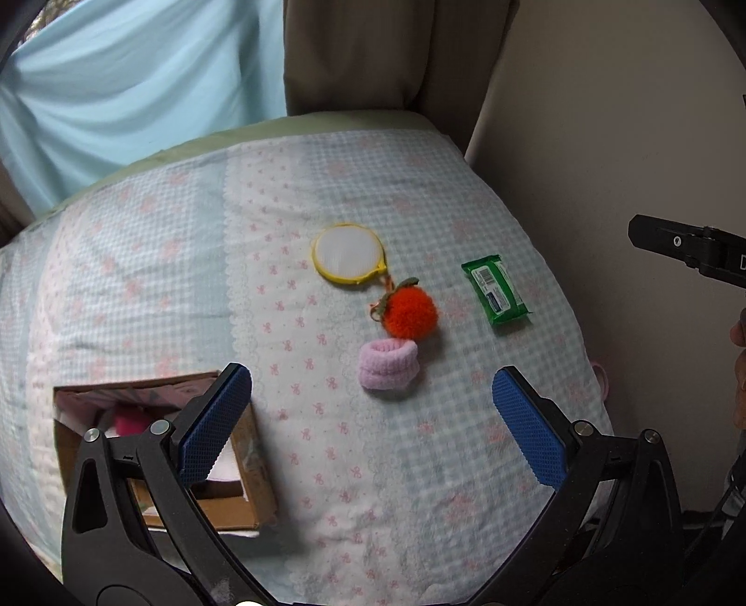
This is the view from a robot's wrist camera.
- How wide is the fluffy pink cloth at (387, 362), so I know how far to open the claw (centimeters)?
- 7.3 centimetres
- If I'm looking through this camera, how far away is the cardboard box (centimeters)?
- 22.0 centimetres
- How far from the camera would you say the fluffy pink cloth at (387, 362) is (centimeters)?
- 31.9 centimetres
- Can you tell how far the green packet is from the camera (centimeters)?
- 39.3 centimetres
